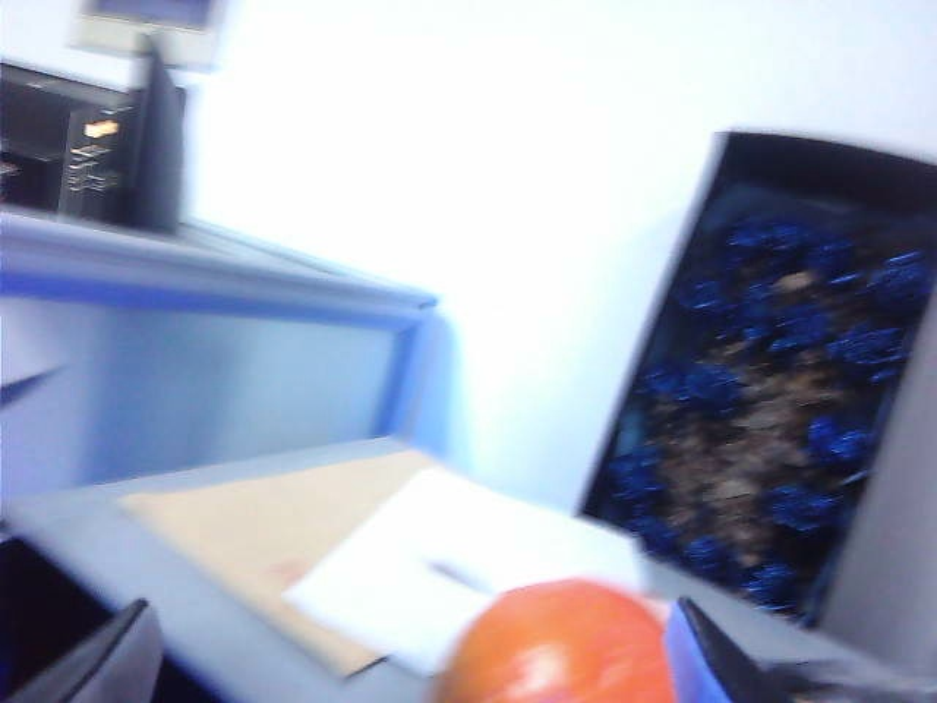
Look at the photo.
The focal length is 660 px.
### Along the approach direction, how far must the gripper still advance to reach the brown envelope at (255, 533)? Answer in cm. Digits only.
15.1

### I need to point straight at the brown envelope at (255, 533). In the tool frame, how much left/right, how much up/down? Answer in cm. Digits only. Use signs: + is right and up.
(-9.5, -14.9)

